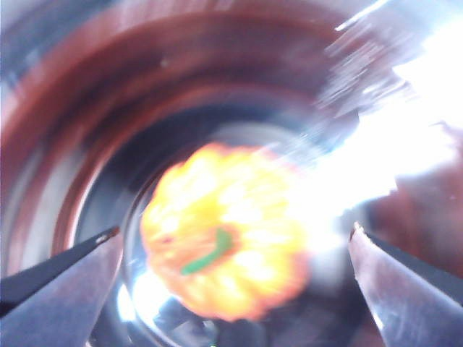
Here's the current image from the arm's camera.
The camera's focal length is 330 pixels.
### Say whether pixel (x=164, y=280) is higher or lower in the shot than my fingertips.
Pixel (x=164, y=280) is lower in the shot.

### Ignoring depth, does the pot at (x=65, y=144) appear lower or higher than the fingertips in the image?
In the image, the pot at (x=65, y=144) appears higher than the fingertips.

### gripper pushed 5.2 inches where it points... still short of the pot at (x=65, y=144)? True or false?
False.

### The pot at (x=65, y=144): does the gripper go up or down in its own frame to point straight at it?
Go up.

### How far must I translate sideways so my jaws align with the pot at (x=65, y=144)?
About 9.2 centimeters left.

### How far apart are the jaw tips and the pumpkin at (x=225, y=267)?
The gap is 1.4 centimeters.

